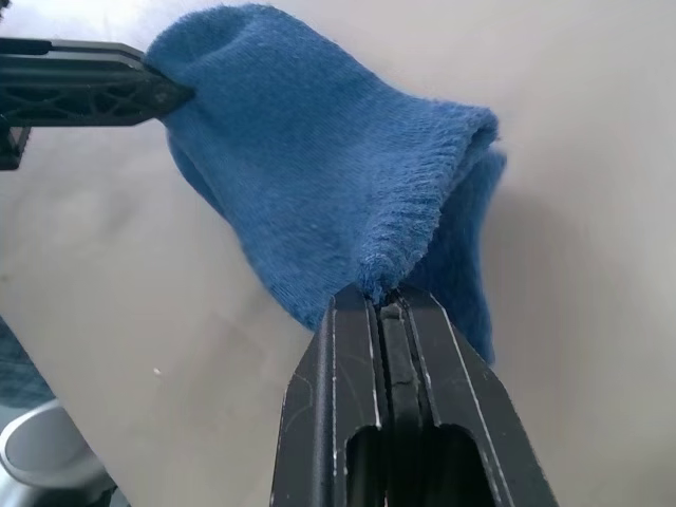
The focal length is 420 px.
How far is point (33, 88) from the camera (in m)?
0.151
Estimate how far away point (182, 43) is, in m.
0.161
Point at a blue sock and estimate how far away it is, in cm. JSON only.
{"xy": [334, 171], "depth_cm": 13.9}
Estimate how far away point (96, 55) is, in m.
0.160
